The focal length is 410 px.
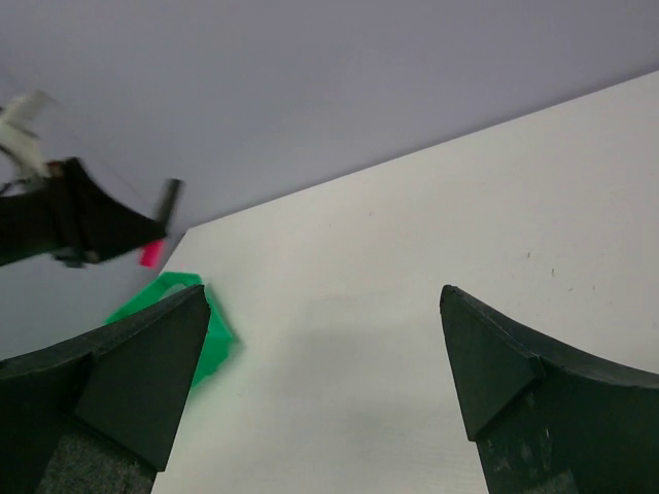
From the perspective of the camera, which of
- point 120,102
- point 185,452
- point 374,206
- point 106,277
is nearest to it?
point 185,452

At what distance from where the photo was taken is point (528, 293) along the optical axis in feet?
1.388

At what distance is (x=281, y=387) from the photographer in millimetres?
512

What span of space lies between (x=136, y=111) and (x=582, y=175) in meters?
0.805

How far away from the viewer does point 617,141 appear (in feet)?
1.652

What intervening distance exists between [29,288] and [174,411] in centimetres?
85.1

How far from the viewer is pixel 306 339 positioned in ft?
1.804

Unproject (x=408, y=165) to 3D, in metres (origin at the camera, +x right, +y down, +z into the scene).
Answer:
(0.123, -0.140, 0.715)

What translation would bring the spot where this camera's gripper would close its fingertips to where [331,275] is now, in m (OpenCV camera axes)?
(-0.005, 0.028, 0.468)

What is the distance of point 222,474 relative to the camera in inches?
18.37

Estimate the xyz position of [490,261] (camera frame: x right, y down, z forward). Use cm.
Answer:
(18.0, 2.1, 47.8)

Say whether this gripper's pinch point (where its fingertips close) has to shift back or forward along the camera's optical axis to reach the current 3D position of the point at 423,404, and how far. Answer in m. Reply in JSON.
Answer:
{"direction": "forward", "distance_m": 0.250}

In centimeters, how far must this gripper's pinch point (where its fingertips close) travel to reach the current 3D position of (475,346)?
5.9

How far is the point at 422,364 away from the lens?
43.1 cm

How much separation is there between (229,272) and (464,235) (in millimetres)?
464

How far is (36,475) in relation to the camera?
69 mm

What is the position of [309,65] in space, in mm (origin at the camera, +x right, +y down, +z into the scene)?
(-48, -296, 666)

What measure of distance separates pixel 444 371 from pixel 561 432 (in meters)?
0.365

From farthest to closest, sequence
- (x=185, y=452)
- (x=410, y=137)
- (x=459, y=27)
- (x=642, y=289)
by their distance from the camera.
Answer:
1. (x=410, y=137)
2. (x=459, y=27)
3. (x=185, y=452)
4. (x=642, y=289)

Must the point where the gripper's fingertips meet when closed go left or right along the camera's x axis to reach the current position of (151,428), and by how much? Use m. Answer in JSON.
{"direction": "left", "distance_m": 0.043}

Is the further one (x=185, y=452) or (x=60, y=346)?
(x=185, y=452)

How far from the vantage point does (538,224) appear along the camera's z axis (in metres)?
0.477

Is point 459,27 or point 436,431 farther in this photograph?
point 459,27

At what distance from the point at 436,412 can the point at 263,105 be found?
59.7 cm

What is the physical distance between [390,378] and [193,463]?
0.279 m

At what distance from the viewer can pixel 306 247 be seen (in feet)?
2.316

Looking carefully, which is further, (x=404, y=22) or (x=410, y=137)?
(x=410, y=137)
